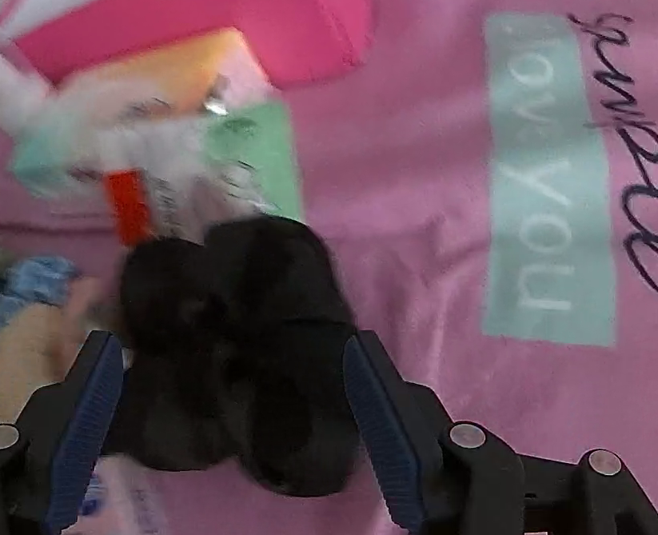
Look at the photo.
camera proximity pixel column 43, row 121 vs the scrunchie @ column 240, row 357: scrunchie @ column 240, row 357
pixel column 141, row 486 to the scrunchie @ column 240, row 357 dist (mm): 69
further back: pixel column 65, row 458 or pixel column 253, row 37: pixel column 253, row 37
